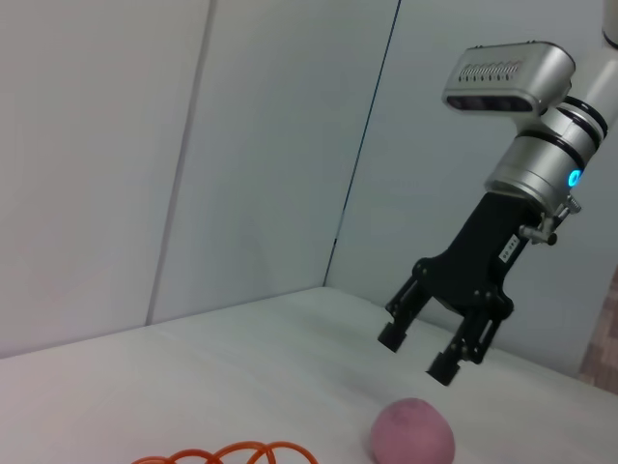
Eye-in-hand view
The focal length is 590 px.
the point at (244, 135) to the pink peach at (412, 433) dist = 366 mm.
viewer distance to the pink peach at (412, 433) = 435 mm.
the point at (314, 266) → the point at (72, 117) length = 506 mm.
